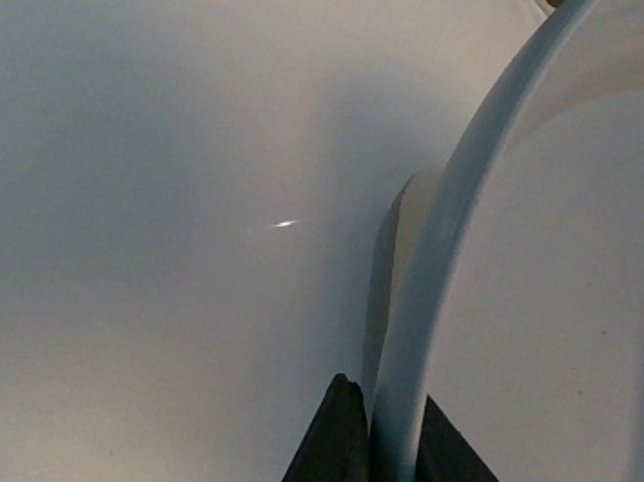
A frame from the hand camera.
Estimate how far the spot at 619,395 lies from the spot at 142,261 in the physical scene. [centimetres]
30.3 cm

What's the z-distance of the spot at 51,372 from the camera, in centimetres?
35.9 cm

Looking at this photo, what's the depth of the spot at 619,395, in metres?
0.138 m

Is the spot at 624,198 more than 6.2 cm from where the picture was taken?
yes

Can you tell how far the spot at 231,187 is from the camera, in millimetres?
439 mm

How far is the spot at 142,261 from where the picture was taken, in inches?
15.7 in

